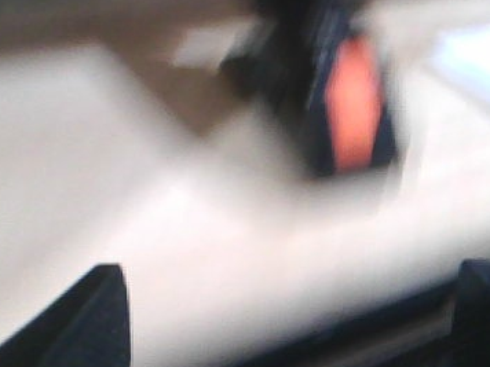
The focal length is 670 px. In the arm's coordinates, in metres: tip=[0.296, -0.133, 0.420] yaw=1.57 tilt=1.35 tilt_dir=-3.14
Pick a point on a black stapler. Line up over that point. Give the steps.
Black stapler: at (307, 58)
Where the gripper would land: below the picture
Error right in the picture ≈ 0.007 m
Error up in the picture ≈ 0.158 m
Picture right, in the arm's axes = (cos(yaw), sin(yaw)) = (cos(1.57), sin(1.57)) = (0.001, 1.000)
Picture up, in the arm's axes = (-sin(yaw), cos(yaw)) = (-1.000, 0.001)
Move = error right × picture right + error up × picture up = 0.007 × (0.001, 1.000) + 0.158 × (-1.000, 0.001) = (-0.158, 0.007) m
Goal = tip + move = (0.296, -0.133) + (-0.158, 0.007) = (0.138, -0.126) m
Distance to move = √((-0.158)² + 0.007²) = 0.158 m
Lined up before the move (within 0.02 m)? 0.158 ≥ 0.02, so no
